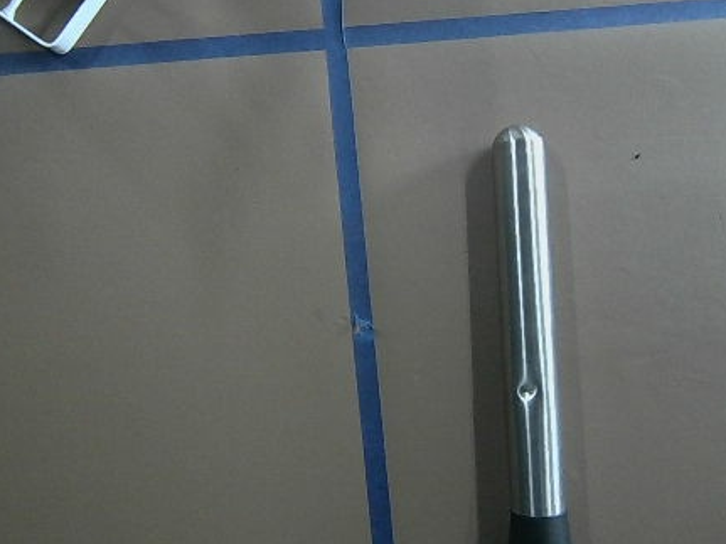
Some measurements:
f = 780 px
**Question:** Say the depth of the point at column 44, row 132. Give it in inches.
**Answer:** 14.2 inches, roughly.

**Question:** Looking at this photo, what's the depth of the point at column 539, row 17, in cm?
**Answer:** Estimated at 35.9 centimetres.

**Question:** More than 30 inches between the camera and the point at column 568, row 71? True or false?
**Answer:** False.

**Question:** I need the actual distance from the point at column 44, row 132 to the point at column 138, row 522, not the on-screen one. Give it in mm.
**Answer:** Best guess: 181 millimetres.

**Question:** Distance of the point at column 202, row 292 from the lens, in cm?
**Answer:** The depth is 36.2 centimetres.

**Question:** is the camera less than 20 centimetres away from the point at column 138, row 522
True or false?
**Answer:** False.

